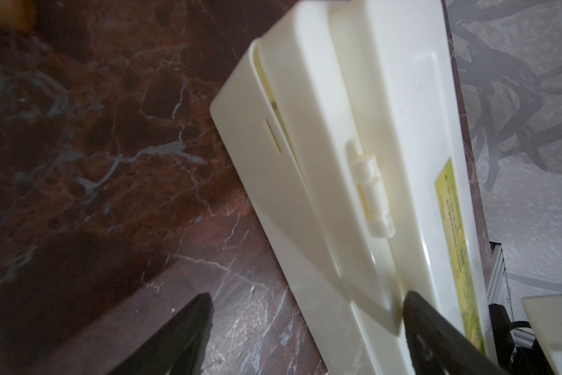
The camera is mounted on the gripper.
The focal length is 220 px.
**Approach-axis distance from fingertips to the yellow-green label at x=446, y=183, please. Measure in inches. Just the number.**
1

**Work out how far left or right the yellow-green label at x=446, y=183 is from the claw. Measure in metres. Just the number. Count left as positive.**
-0.07

